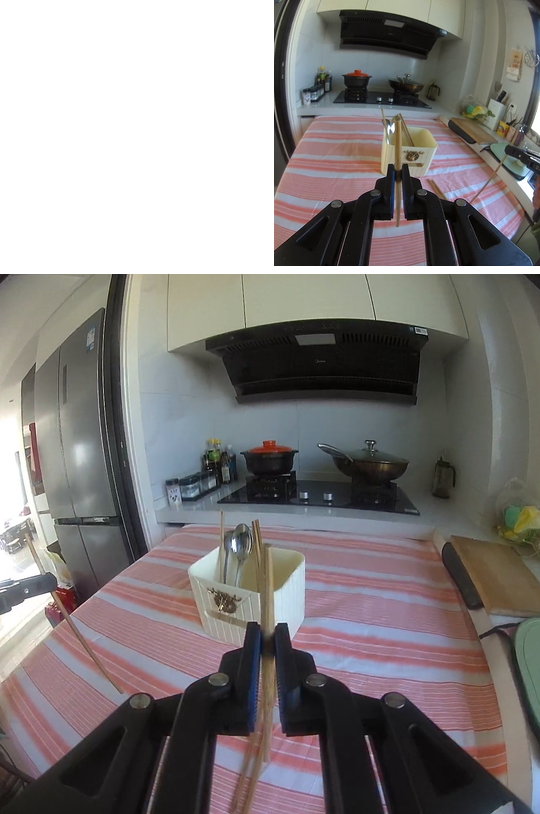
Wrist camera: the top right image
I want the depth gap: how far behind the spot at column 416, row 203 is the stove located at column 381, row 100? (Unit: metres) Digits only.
0.862
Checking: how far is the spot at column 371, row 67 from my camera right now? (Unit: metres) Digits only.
1.128
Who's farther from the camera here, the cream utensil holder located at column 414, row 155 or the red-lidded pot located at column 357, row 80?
red-lidded pot
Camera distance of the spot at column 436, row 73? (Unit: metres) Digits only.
1.347
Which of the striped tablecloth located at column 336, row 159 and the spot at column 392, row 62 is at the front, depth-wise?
striped tablecloth located at column 336, row 159
